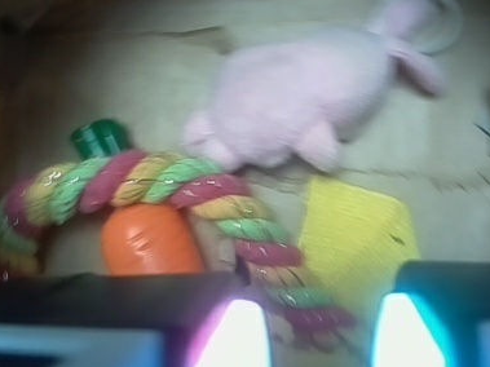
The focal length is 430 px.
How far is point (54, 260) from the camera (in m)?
0.16
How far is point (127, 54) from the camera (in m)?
0.17
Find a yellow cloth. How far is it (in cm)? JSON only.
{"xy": [357, 242], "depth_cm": 16.1}
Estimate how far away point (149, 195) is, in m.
0.14
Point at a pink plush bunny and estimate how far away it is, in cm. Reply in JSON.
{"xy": [290, 98], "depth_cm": 13.9}
